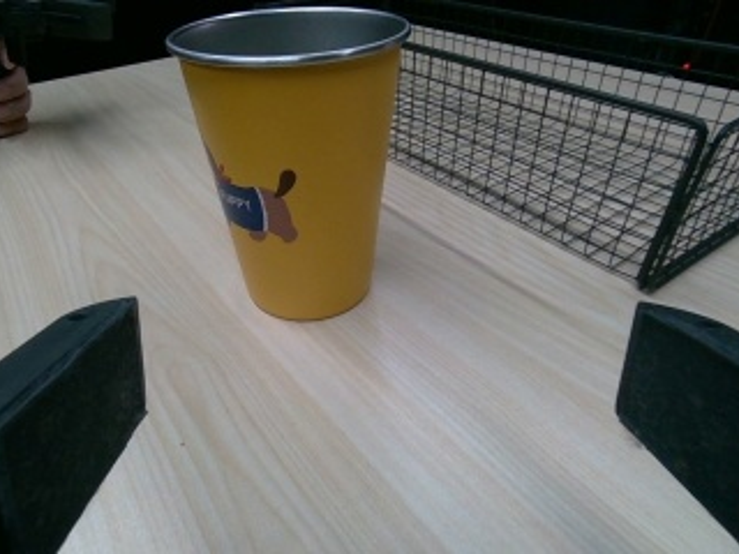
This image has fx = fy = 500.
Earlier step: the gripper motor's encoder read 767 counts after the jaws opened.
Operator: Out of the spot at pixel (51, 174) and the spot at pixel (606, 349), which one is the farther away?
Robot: Seen from the camera, of the spot at pixel (51, 174) and the spot at pixel (606, 349) the further one is the spot at pixel (51, 174).
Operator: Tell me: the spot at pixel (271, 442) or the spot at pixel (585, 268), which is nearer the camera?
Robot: Of the spot at pixel (271, 442) and the spot at pixel (585, 268), the shallower in depth is the spot at pixel (271, 442).
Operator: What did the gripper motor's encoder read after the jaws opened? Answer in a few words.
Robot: 767 counts
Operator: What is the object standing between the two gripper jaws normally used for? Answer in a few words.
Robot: Holding drinks
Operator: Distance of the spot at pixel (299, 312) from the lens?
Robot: The estimated depth of the spot at pixel (299, 312) from the camera is 21 centimeters.
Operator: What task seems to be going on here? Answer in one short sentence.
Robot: The gripper seems to be reaching to pick up the yellow cup.
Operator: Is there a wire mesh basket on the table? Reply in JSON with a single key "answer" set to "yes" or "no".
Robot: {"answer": "yes"}
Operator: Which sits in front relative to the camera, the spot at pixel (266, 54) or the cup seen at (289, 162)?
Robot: Of the spot at pixel (266, 54) and the cup seen at (289, 162), the one in front from the camera's view is the cup seen at (289, 162).
